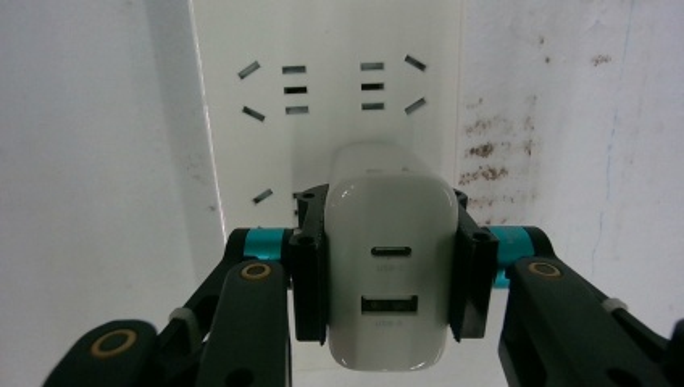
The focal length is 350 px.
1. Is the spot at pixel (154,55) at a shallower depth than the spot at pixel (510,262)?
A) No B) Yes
A
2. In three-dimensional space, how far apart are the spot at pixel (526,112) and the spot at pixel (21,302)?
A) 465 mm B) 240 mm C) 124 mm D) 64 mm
B
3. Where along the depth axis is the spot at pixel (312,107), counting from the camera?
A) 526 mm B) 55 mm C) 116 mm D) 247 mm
C
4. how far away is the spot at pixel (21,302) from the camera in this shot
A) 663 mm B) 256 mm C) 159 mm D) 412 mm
C
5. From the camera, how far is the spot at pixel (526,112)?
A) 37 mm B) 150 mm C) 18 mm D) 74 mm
B
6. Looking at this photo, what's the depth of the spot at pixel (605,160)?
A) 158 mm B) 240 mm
A
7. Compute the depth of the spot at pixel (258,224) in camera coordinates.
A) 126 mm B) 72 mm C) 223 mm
A
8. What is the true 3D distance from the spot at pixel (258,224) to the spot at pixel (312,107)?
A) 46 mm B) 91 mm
A
